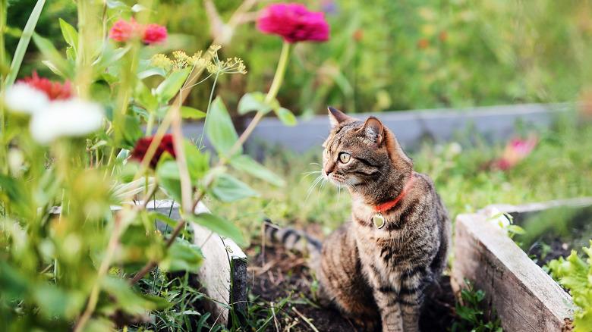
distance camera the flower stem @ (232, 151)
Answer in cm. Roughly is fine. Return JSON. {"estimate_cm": 88}
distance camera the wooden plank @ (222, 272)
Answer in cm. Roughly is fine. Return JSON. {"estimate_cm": 126}
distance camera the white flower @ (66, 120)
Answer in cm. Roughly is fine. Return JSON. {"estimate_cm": 76}
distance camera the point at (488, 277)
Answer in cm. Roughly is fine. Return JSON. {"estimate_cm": 134}
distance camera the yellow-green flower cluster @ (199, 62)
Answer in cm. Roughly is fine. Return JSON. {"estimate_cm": 98}
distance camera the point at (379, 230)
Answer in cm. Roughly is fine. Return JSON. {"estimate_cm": 130}
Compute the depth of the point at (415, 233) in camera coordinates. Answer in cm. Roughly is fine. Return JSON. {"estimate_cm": 128}
